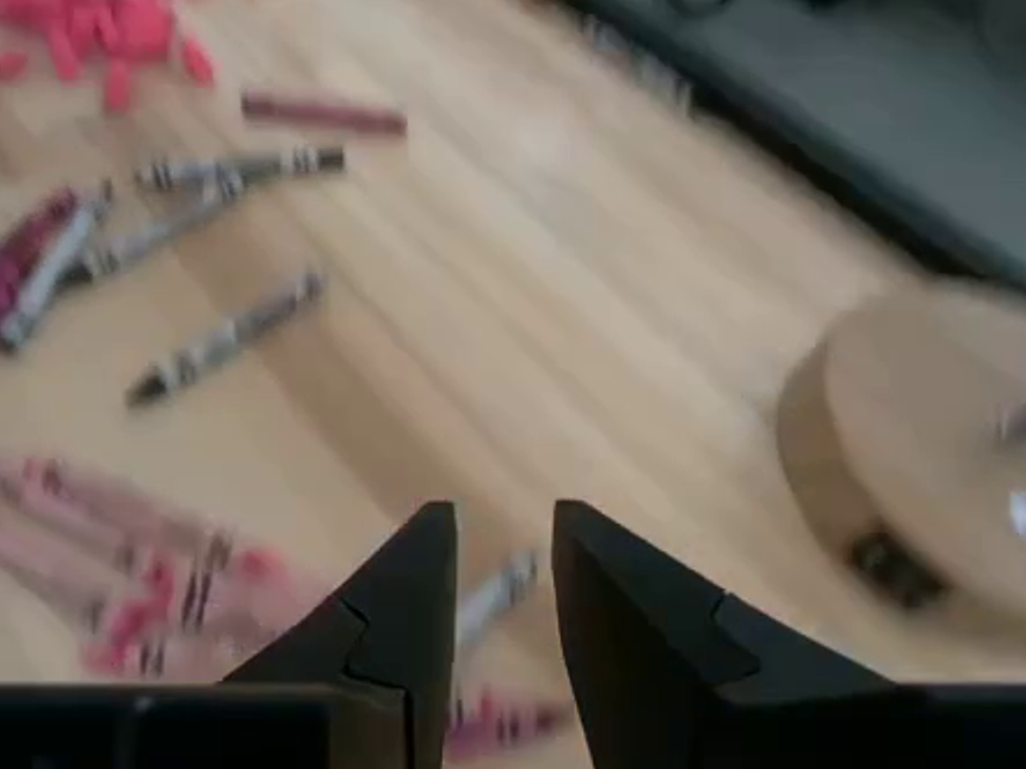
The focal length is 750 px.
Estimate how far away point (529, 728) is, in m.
0.220
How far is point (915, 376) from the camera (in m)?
0.271
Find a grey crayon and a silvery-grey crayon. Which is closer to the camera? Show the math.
Grey crayon: pixel (163, 174), depth ≈ 32.6 cm
Silvery-grey crayon: pixel (216, 348), depth ≈ 28.2 cm
Compare the depths: 28.2 < 32.6
Answer: silvery-grey crayon
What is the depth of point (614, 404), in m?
0.289
